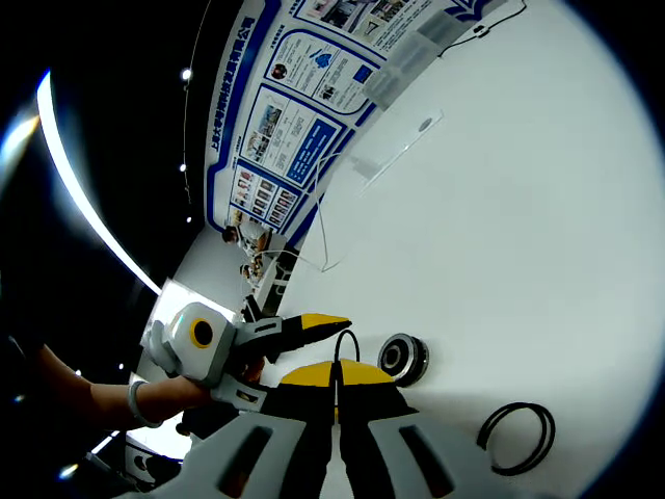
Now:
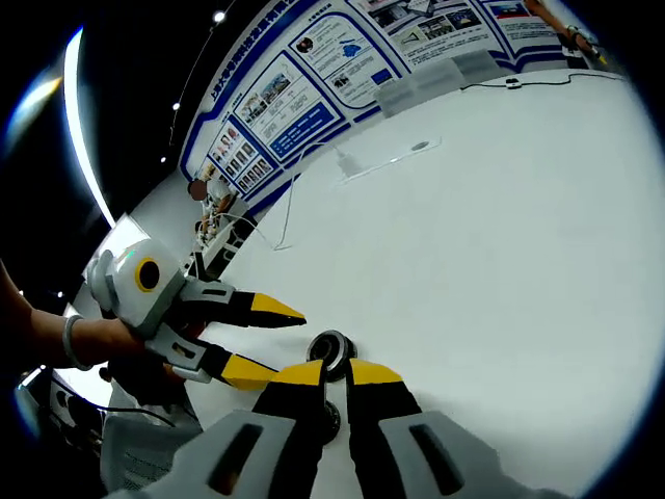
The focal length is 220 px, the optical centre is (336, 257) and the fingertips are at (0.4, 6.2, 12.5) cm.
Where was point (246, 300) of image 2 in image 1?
[296, 323]
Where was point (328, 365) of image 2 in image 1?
[399, 372]
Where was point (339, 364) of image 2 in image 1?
[410, 370]
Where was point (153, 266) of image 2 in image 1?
[204, 325]
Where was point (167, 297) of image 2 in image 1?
[224, 349]
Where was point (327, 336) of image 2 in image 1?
[395, 341]
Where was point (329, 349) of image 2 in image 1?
[399, 356]
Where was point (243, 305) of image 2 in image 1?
[294, 328]
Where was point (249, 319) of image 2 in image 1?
[303, 339]
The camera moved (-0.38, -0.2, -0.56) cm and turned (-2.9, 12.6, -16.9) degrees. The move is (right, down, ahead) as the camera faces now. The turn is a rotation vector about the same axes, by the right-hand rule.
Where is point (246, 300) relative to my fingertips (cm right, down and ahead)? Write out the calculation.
Match in image 1: (296, 323)
Lens distortion: too large to triangulate
Estimated depth ≈ 17.5 cm
Right of the camera ≈ -7.7 cm
Down from the camera ≈ 3.8 cm
Offset = (right, down, depth) - fingertips = (-7.7, 3.8, 17.5) - (0.4, 6.2, 12.5) = (-8.1, -2.4, 5.0) cm
Between the fingers? no
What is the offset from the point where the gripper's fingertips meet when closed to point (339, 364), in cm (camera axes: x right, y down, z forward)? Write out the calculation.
Match in image 1: (410, 370)
Lens distortion: too large to triangulate
Estimated depth ≈ 15.3 cm
Right of the camera ≈ 0.2 cm
Down from the camera ≈ 8.2 cm
Offset = (right, down, depth) - fingertips = (0.2, 8.2, 15.3) - (0.4, 6.2, 12.5) = (-0.2, 2.0, 2.8) cm
Between the fingers? no
